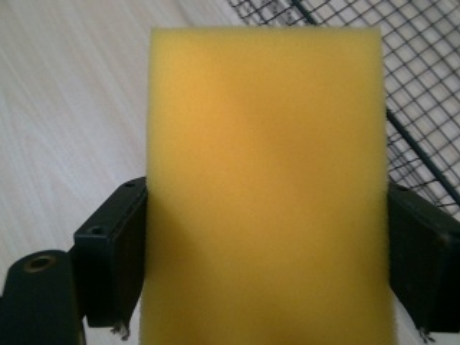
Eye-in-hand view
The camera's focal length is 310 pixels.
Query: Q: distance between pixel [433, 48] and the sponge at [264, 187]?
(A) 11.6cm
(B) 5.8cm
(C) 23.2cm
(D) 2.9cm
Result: C
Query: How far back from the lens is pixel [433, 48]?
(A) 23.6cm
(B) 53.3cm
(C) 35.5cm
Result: A
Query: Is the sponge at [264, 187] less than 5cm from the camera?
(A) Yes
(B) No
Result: B
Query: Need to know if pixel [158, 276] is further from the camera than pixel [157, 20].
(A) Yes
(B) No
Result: B
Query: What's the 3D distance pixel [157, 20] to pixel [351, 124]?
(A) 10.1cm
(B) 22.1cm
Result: B
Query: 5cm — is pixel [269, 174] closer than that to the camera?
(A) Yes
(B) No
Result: B
